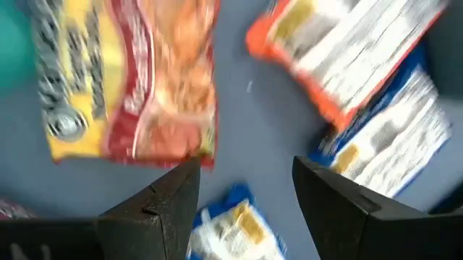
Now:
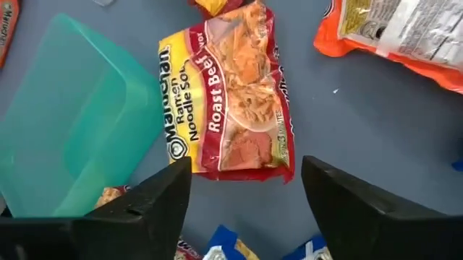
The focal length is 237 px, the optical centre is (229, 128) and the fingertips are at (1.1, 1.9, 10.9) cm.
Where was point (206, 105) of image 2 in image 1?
[125, 78]
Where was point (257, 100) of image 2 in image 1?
[190, 86]
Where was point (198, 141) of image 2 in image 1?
[105, 119]
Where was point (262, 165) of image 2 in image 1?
[187, 155]
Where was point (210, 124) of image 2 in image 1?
[128, 102]
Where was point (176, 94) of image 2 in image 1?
[75, 50]
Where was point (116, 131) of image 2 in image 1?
out of view
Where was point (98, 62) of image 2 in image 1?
out of view
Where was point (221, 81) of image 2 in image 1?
[149, 52]
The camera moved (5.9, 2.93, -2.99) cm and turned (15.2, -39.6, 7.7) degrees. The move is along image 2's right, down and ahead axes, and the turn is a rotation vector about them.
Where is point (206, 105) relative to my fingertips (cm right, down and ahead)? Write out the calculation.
In image 1: (125, 78)
Lens distortion: small
Without the rotation = (125, 78) rotated by (-15.2, 39.6, -7.7) degrees = (296, 147)
Disparity in x = 296 − 206 = 90 px
Pixels from centre = 296 − 229 = 67 px
Depth = (focal length × move right − pixels from centre × move ahead) / disparity = (237 × 5.9 − 67 × (-2.99)) / 90 = (1398.3 − (-200.33)) / 90 = 1598.63 / 90 = 17.8 cm
Right of the camera = (x − centre x) × depth / focal length = (206 − 229) × 17.8 / 237 = -1.7 cm
Down from the camera = (y − centre y) × depth / focal length = (105 − 128) × 17.8 / 237 = -1.7 cm
From the fingertips = (right, down, depth) − fingertips = (-1.7, -1.7, 17.8) − (1.1, 1.9, 10.9) = (-2.8, -3.6, 6.9) cm
Would closing now pinch that exact spot? no
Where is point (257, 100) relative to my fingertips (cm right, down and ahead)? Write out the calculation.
In image 1: (190, 86)
Lens distortion: small
Without the rotation = (190, 86) rotated by (-15.2, 39.6, -7.7) degrees = (366, 144)
Disparity in x = 366 − 257 = 109 px
Pixels from centre = 366 − 229 = 137 px
Depth = (focal length × move right − pixels from centre × move ahead) / disparity = (237 × 5.9 − 137 × (-2.99)) / 109 = (1398.3 − (-409.63)) / 109 = 1807.93 / 109 = 16.6 cm
Right of the camera = (x − centre x) × depth / focal length = (257 − 229) × 16.6 / 237 = 2.0 cm
Down from the camera = (y − centre y) × depth / focal length = (100 − 128) × 16.6 / 237 = -2.0 cm
From the fingertips = (right, down, depth) − fingertips = (2.0, -2.0, 16.6) − (1.1, 1.9, 10.9) = (0.9, -3.9, 5.7) cm
Would closing now pinch that exact spot? no
